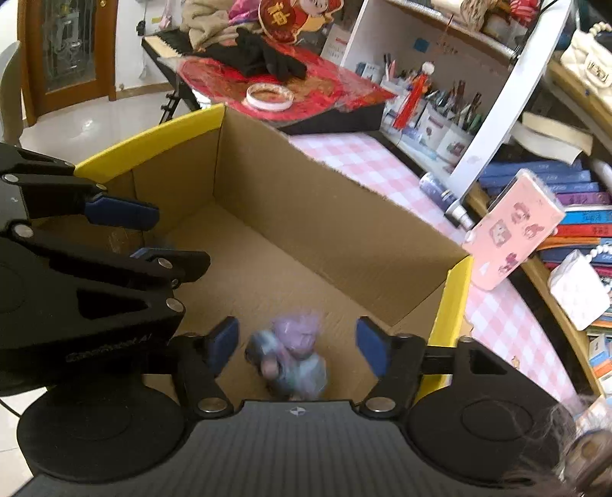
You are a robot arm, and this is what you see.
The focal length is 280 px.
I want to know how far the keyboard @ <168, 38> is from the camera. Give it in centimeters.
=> approx. 71.0cm
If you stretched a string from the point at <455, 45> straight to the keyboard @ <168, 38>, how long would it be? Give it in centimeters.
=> approx. 91.7cm
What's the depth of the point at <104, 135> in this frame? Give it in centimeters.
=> approx. 147.7cm
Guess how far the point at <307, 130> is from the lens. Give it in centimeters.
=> approx. 45.1cm
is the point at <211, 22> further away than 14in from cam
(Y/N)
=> Y
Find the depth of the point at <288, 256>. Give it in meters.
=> approx. 0.288m
